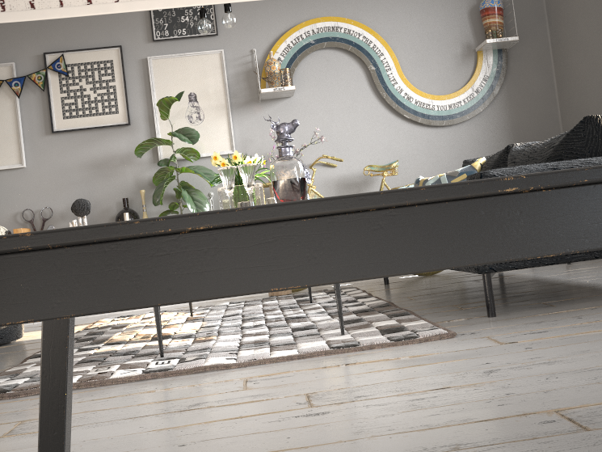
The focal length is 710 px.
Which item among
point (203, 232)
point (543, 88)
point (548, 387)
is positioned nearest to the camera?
point (203, 232)

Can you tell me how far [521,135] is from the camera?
563 cm

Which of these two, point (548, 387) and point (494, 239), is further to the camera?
point (548, 387)

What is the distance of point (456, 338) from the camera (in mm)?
2476

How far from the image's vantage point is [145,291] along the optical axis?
0.74 meters

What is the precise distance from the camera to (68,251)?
734mm

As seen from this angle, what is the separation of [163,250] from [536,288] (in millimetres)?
3249

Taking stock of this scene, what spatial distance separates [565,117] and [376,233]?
5.28 m

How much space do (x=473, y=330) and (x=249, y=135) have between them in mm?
3228

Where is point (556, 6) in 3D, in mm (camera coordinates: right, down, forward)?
(1978, -1697, 5473)

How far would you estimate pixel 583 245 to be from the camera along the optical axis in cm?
77

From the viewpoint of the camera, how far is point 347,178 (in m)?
5.52

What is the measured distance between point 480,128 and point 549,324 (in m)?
3.33

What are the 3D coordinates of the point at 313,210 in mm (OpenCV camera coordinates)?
(14, -16, 749)

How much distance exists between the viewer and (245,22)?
5.49 meters

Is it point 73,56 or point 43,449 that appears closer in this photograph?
point 43,449

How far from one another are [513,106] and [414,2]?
113 cm

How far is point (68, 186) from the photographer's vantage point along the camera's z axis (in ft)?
17.6

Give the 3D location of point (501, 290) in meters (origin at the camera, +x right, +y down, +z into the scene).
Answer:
(1.06, 0.34, 3.77)

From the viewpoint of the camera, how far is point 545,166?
2.87 m

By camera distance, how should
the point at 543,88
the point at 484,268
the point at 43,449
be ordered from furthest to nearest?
the point at 543,88
the point at 484,268
the point at 43,449

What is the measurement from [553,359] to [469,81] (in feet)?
13.1

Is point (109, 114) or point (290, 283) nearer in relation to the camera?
point (290, 283)
